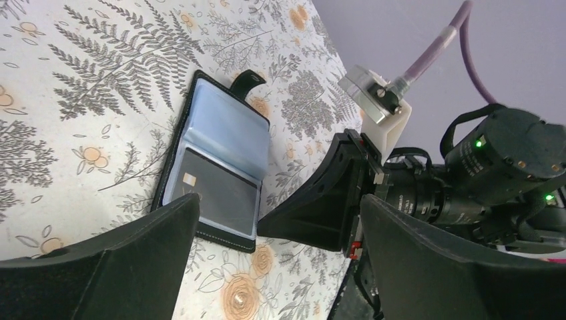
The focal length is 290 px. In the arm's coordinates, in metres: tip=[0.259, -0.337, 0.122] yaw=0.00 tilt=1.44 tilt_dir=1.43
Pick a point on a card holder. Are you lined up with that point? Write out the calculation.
Card holder: at (215, 167)
Spot straight below the gripper: (169, 235)
Gap right in the image ≈ 0.024 m
Gap up in the image ≈ 0.064 m
Image right, in the arm's axes = (cos(yaw), sin(yaw)) = (cos(0.00), sin(0.00)) = (1.000, 0.000)
Image up, in the arm's axes = (-sin(yaw), cos(yaw)) = (0.000, 1.000)
Move = gap right · image right + gap up · image up = 0.024 · (1.000, 0.000) + 0.064 · (0.000, 1.000) = (0.024, 0.064) m
Goal = tip + move = (0.259, -0.337) + (0.024, 0.064) = (0.283, -0.273) m
Distance to move = √(0.024² + 0.064²) = 0.068 m
Lined up (within 0.02 m)? 0.068 ≥ 0.02, so no
